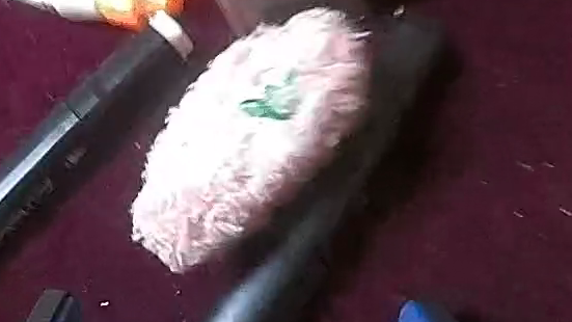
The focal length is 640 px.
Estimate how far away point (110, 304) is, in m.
0.15
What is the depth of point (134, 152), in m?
0.17
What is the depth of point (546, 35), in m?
0.14
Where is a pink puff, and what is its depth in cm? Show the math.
Pixel: (274, 106)
Edge pixels: (144, 246), (351, 22)
Span in the image = sqrt((351 - 144)^2 + (246 - 22)^2) = 305 px
Real span: about 6.0 cm
Depth = focal length * real span / span in the image = 640 * 6.0 / 305 = 12.6 cm
